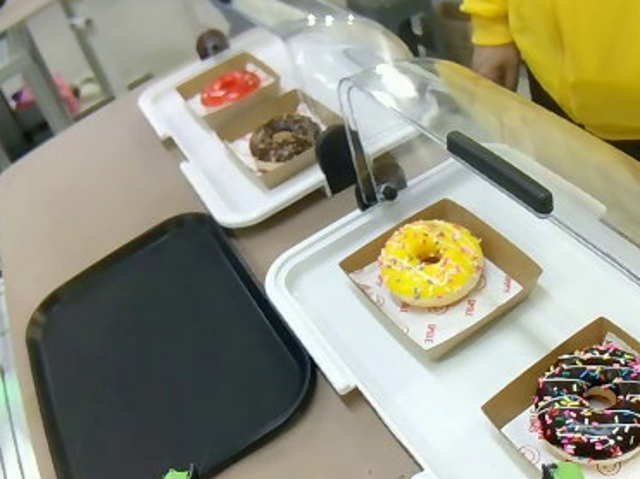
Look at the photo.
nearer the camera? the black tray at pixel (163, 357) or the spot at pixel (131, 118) The black tray at pixel (163, 357).
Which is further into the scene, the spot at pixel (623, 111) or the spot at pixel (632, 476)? The spot at pixel (623, 111).
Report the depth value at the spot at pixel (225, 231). 0.815 m.
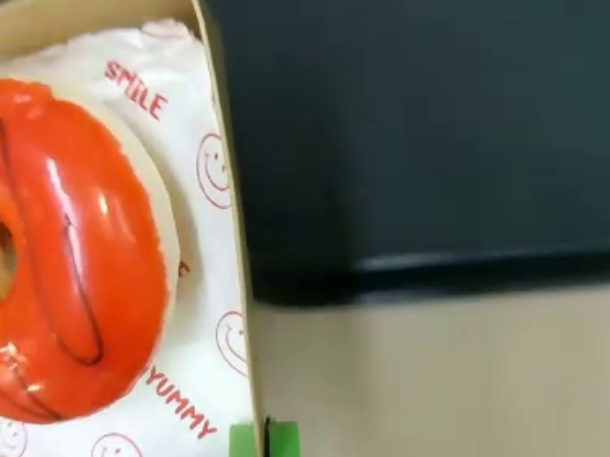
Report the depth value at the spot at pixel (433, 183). 0.254 m.
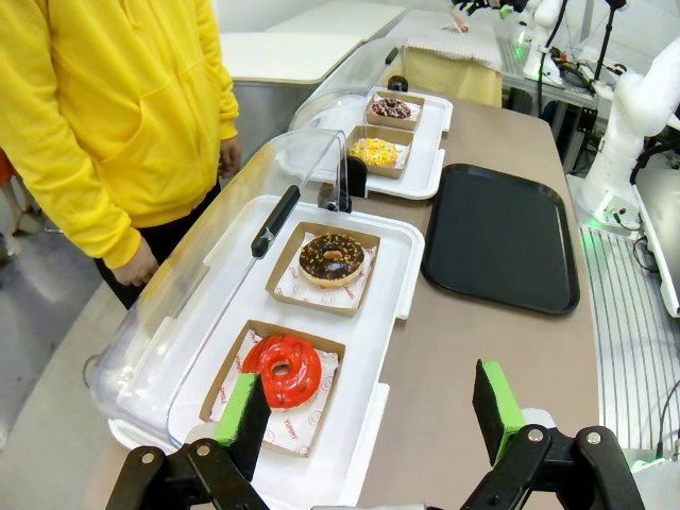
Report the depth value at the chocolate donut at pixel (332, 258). 0.549 m.
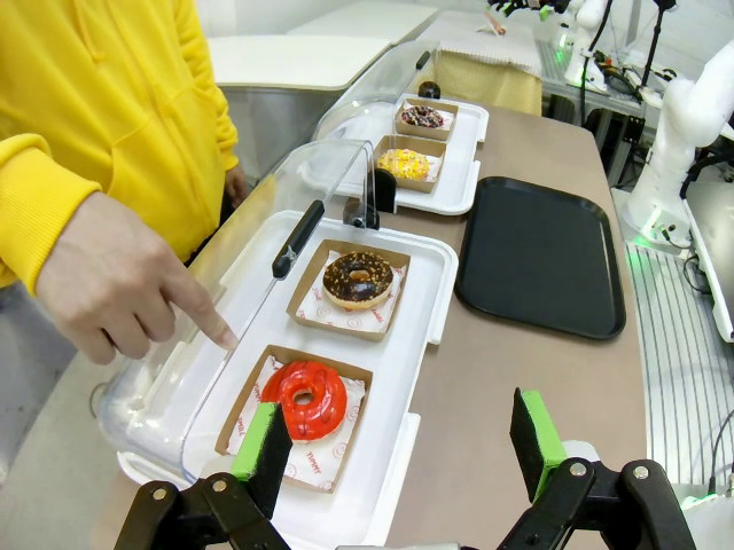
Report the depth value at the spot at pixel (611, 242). 0.649 m.
